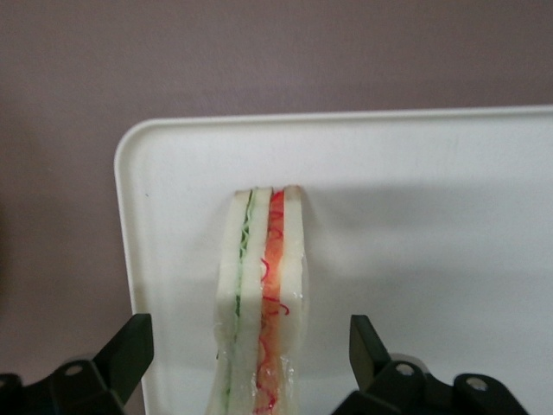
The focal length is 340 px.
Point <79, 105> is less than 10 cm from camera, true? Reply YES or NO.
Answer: NO
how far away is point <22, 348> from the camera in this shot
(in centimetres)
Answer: Estimated at 28.1 cm.
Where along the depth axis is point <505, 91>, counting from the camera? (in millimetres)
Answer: Roughly 215 mm from the viewpoint.
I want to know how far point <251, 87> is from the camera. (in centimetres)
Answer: Point <251, 87> sits about 22.6 cm away.
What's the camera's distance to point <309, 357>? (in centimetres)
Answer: It's about 26.0 cm away.
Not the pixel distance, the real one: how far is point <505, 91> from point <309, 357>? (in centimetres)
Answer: Somewhere around 23.2 cm.
